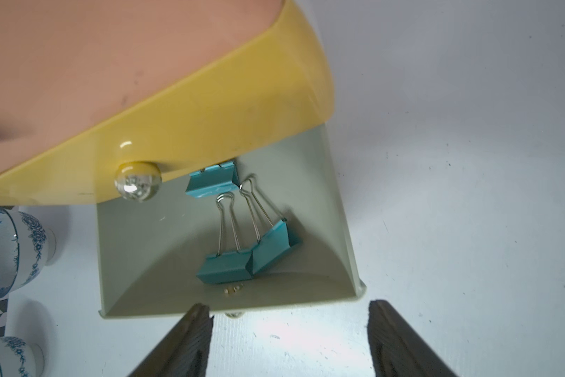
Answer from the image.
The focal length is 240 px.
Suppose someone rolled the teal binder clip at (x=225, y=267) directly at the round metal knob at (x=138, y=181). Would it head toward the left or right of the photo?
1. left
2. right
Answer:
1
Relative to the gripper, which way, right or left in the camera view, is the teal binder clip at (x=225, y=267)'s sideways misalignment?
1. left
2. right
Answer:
1
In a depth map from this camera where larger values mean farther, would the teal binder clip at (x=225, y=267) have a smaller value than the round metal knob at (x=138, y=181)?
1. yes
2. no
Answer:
2
